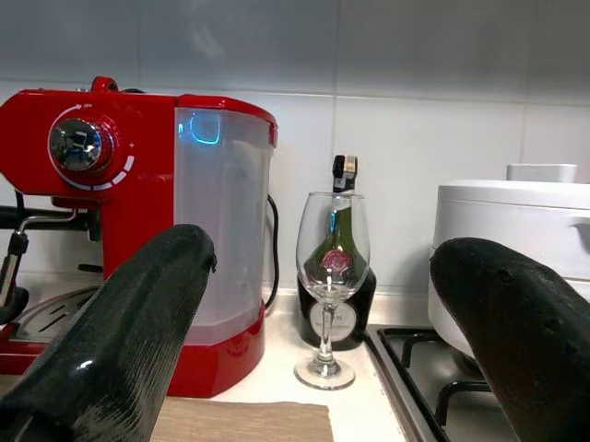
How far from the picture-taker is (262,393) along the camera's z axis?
0.363 metres

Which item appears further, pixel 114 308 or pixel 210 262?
pixel 210 262

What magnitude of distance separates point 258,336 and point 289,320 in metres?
0.113

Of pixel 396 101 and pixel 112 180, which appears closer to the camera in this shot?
pixel 112 180

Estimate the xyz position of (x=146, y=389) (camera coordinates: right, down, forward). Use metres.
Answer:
(-0.026, 0.030, 0.064)

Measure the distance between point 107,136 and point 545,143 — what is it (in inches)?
22.64

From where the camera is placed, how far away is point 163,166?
32.1 cm

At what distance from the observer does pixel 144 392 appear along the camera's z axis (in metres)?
0.064

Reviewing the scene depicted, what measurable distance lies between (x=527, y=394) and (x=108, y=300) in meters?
0.078

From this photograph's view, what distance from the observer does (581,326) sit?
0.199 ft

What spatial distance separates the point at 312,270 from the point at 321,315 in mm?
86

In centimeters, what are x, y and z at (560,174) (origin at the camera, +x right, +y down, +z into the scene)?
(24.3, -3.8, 34.1)

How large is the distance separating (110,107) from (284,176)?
27.2cm

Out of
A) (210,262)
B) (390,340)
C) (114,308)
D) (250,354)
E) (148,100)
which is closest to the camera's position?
(114,308)

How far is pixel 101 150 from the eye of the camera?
307 mm

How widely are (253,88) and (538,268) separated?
1.675ft

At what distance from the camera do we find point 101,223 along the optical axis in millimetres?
330

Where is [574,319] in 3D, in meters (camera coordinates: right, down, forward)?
(0.047, 0.017, 0.062)

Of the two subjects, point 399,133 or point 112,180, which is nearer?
point 112,180

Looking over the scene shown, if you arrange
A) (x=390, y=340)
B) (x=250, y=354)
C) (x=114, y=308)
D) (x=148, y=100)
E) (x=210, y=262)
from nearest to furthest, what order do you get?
(x=114, y=308) → (x=210, y=262) → (x=148, y=100) → (x=250, y=354) → (x=390, y=340)

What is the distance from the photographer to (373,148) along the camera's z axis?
541 mm

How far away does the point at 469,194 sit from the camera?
34.8 centimetres

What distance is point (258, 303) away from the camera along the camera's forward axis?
408 millimetres
